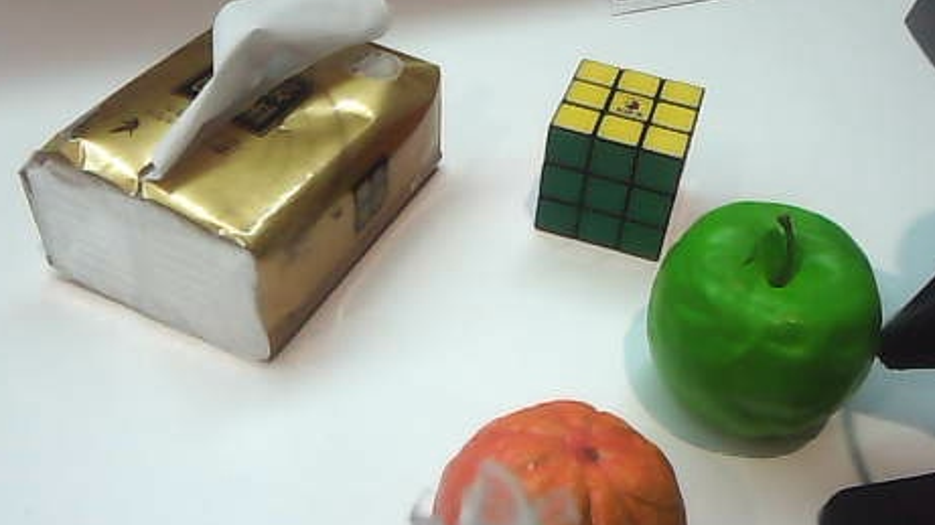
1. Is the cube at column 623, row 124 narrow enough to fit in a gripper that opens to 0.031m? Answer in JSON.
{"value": false}
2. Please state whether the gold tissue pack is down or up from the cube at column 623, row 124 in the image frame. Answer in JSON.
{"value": "down"}
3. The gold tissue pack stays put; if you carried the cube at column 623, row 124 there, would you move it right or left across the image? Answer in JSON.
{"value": "left"}
